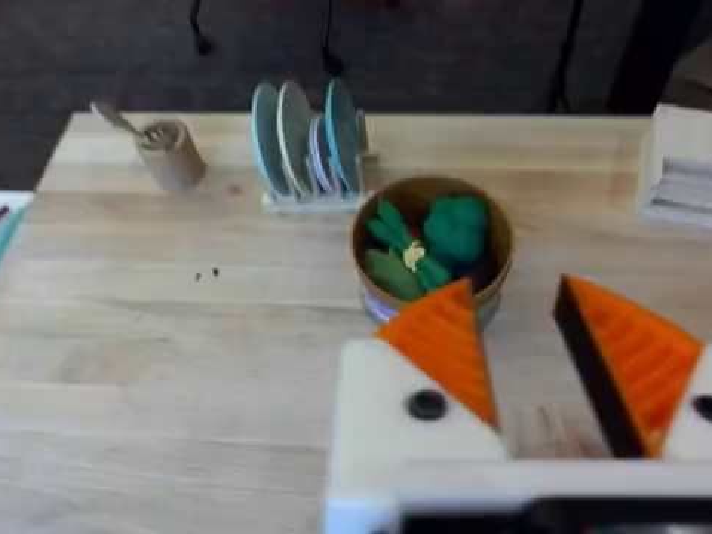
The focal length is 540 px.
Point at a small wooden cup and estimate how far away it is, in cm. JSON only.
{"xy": [169, 153], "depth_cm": 59.0}
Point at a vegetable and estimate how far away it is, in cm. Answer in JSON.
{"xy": [399, 255], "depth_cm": 49.2}
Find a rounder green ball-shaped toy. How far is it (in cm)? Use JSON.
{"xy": [456, 224], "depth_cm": 46.4}
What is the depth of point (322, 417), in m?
0.485
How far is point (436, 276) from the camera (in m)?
0.467
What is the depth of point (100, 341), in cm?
53.9
